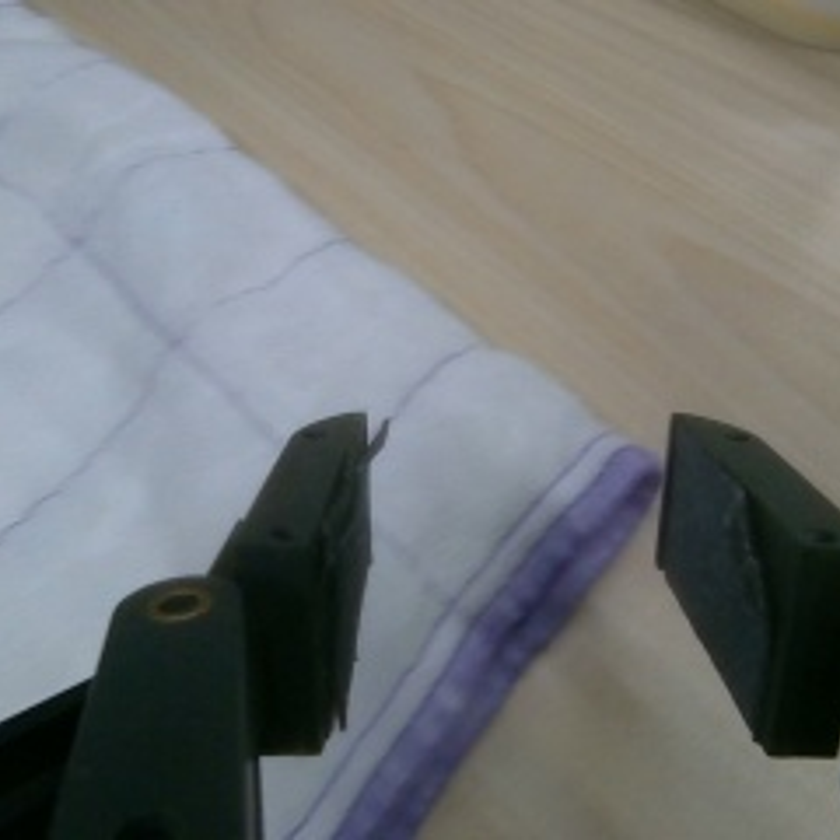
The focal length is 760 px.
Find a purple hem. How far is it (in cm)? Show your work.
Pixel: (516, 624)
Endpoints: (469, 627), (523, 666)
Size in the image = sqrt((523 - 469)^2 + (666 - 627)^2) = 67 px
Real size: about 1.2 cm
Depth = focal length * real size / size in the image = 760 * 1.2 / 67 = 13.6 cm
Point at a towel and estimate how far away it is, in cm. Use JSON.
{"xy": [43, 313], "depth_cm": 18.5}
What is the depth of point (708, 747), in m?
0.132
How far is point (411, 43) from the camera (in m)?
0.223
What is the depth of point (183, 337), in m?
0.179
